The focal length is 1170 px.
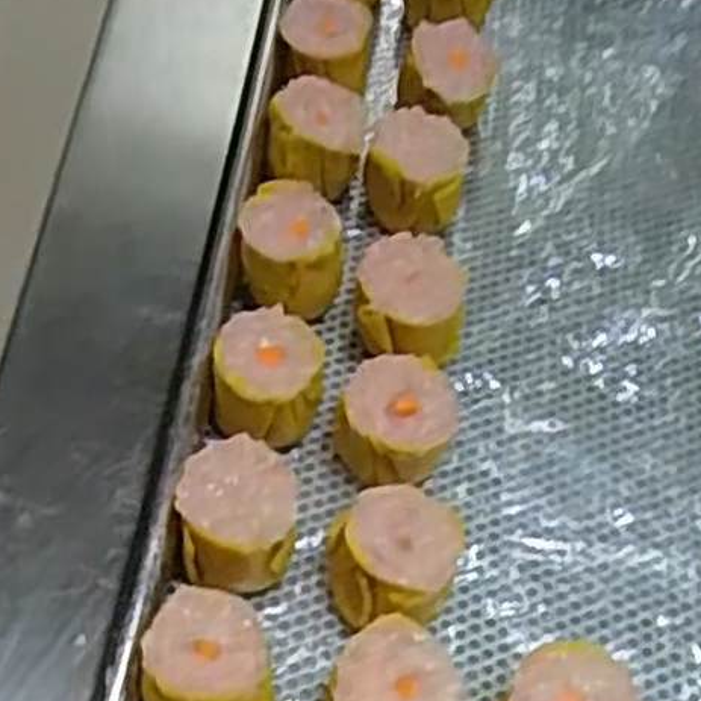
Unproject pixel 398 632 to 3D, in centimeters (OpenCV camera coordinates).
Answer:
(1.3, 7.5, 30.6)

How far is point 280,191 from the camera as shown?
396 millimetres

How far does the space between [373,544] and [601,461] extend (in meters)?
0.100

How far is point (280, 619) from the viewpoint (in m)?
0.339

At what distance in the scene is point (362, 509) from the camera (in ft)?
1.095

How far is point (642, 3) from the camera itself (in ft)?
1.694

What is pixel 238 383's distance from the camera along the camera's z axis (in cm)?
34.6

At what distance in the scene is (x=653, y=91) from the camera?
1.591ft

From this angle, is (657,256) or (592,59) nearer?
(657,256)

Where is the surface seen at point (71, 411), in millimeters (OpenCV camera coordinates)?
(-92, 20, 384)

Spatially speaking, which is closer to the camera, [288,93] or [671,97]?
[288,93]

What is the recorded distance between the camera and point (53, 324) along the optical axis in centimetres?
41.2

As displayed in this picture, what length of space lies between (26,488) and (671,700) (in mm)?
205

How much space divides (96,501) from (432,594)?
0.363 feet

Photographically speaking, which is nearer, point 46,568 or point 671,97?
point 46,568

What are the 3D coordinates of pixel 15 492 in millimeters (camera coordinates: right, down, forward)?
(-104, 44, 361)

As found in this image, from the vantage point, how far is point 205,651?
0.299 meters

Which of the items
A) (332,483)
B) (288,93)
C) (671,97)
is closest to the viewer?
(332,483)

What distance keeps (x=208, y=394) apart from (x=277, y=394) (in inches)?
0.92

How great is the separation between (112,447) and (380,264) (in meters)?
0.105

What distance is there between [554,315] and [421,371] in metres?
0.078

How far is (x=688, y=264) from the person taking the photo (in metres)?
0.433

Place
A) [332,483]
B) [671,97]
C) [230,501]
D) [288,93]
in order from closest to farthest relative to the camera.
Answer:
[230,501]
[332,483]
[288,93]
[671,97]
